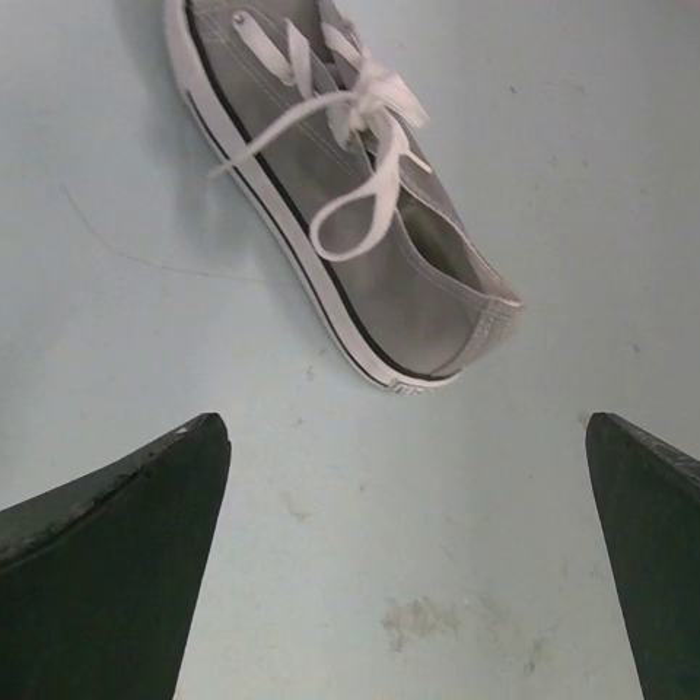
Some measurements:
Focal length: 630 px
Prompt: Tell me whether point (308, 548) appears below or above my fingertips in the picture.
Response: below

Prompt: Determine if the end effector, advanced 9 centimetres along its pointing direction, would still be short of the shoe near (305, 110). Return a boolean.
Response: true

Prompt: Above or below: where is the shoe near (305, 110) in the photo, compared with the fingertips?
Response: above

